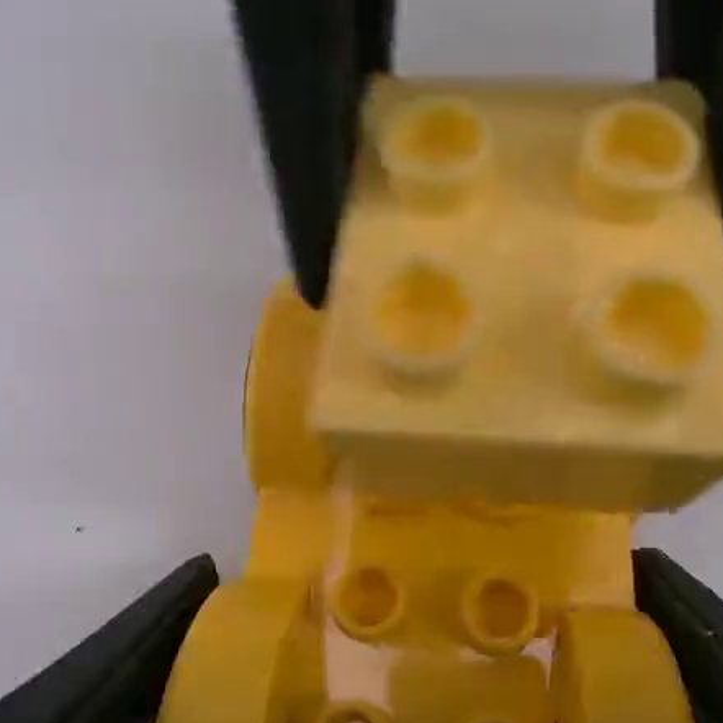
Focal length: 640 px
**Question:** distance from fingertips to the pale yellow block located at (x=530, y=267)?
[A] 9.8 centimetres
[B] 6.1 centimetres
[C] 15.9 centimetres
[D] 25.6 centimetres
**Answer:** B

